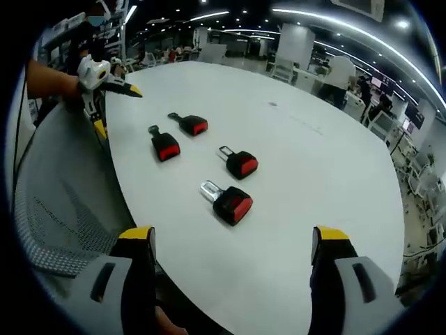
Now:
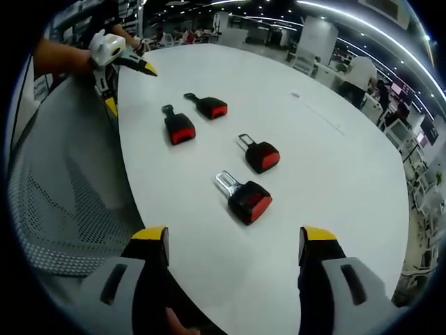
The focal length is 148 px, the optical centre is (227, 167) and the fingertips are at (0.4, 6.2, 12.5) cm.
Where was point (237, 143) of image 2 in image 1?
[218, 155]
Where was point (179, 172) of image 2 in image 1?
[167, 185]
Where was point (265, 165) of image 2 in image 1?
[244, 171]
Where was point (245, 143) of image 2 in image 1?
[225, 154]
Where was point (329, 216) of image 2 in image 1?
[313, 212]
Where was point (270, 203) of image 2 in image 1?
[251, 204]
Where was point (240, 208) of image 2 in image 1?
[224, 211]
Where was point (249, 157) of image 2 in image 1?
[229, 166]
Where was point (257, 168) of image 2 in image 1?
[237, 175]
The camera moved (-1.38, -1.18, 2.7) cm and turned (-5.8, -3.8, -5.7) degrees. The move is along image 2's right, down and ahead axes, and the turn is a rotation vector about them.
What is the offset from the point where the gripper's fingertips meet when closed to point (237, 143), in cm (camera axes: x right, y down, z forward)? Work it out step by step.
Match in image 1: (218, 155)
Lens distortion: small
With the camera's turn undone = (218, 155) rotated by (5.8, 3.8, 5.7) degrees = (230, 139)
Disparity in x = 230 - 237 = -7 px, too small to triangulate
Estimated depth ≈ 30.2 cm
Right of the camera = (x - centre x) × depth / focal length = (237 - 227) × 30.2 / 148 = 2.0 cm
Down from the camera = (y - centre y) × depth / focal length = (143 - 167) × 30.2 / 148 = -4.9 cm
From the fingertips = (right, down, depth) - fingertips = (2.0, -4.9, 30.2) - (0.4, 6.2, 12.5) = (1.6, -11.1, 17.7) cm
Between the fingers? no
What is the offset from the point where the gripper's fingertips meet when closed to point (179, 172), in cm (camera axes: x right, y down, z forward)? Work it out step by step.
Match in image 1: (167, 185)
Lens distortion: small
With the camera's turn undone = (167, 185) rotated by (5.8, 3.8, 5.7) degrees = (178, 164)
Disparity in y = 164 - 172 = -8 px, too small to triangulate
Estimated depth ≈ 24.0 cm
Right of the camera ≈ -8.1 cm
Down from the camera ≈ 0.7 cm
From the fingertips = (right, down, depth) - fingertips = (-8.1, 0.7, 24.0) - (0.4, 6.2, 12.5) = (-8.5, -5.5, 11.5) cm
Between the fingers? no
